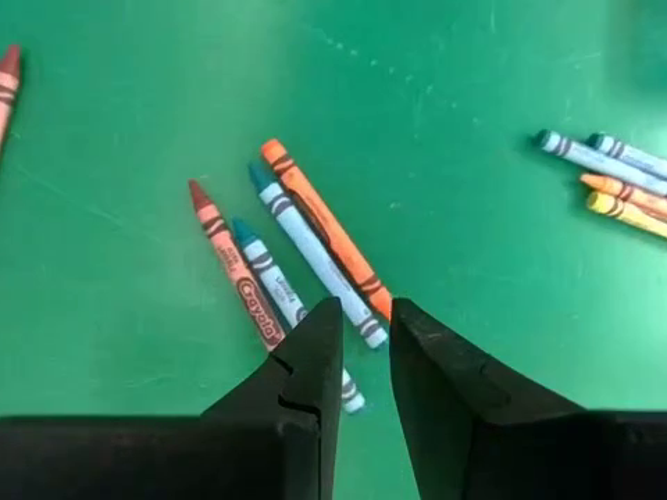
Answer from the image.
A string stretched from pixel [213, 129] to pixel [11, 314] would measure 0.104 metres.
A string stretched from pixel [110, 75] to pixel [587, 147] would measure 0.210 metres.
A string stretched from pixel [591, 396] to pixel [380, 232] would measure 0.121 metres.
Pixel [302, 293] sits 0.186 metres from the camera.
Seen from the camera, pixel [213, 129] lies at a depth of 0.186 metres.
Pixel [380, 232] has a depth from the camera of 0.194 metres.
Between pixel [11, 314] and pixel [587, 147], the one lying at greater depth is pixel [587, 147].
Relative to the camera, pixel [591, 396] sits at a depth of 0.203 metres.
